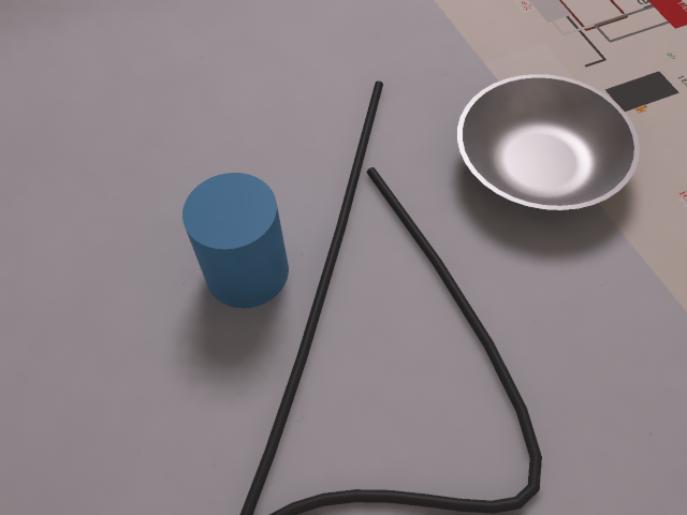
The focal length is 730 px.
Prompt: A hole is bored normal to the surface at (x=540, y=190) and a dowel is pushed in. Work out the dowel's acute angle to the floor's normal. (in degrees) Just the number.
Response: 1

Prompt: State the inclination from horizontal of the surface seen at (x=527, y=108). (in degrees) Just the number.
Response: 40

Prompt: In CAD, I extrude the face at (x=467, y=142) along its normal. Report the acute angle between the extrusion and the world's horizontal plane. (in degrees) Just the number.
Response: 35

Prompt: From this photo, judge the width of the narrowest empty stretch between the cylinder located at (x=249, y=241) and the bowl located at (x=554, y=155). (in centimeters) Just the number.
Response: 11.6

